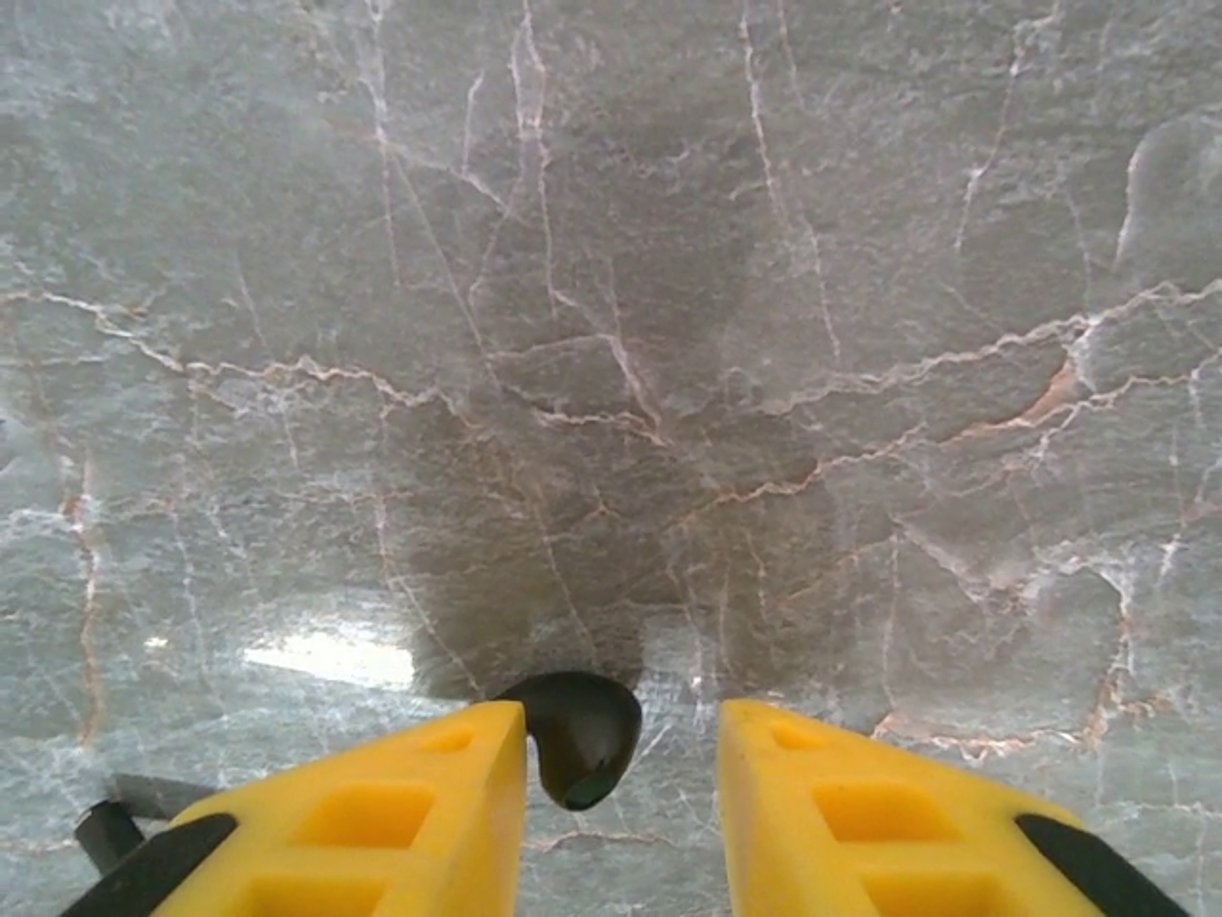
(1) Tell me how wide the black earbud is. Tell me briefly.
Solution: From the image, the width of the black earbud is estimated at 0.6 inches.
